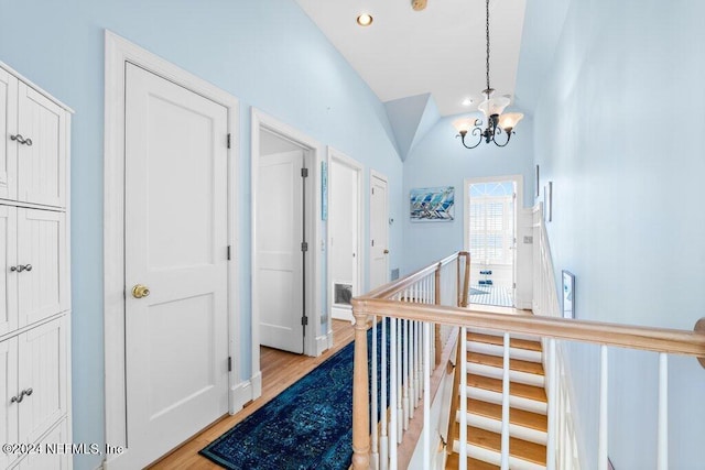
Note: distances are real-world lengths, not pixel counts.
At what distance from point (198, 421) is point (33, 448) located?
1003 millimetres

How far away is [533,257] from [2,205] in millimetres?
5296

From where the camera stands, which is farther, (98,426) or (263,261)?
(263,261)

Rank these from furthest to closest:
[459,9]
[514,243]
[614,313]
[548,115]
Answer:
[514,243], [548,115], [459,9], [614,313]

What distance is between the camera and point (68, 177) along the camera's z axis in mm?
1129

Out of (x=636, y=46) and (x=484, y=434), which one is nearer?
(x=636, y=46)

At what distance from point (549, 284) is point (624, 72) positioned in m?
2.24

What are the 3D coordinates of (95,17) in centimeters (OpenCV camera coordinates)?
(-117, -99, 134)

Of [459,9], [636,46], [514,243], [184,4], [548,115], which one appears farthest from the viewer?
[514,243]

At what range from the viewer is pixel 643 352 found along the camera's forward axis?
110 centimetres

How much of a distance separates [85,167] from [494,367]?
13.5 ft

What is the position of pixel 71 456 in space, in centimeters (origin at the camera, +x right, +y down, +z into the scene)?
(-107, 84, 113)

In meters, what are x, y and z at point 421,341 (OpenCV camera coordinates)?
(0.47, 0.72, 2.00)

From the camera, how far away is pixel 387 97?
14.8ft

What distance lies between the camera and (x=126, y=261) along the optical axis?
146 centimetres

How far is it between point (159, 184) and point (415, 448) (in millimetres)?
2023

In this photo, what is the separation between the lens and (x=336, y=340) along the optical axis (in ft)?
11.1

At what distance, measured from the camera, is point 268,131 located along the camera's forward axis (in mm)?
2404

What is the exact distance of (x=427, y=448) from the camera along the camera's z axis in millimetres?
1042

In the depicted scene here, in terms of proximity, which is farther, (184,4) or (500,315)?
(184,4)

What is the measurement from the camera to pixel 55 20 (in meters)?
1.21

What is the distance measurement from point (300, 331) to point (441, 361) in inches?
53.7

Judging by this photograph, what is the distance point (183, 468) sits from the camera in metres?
1.56
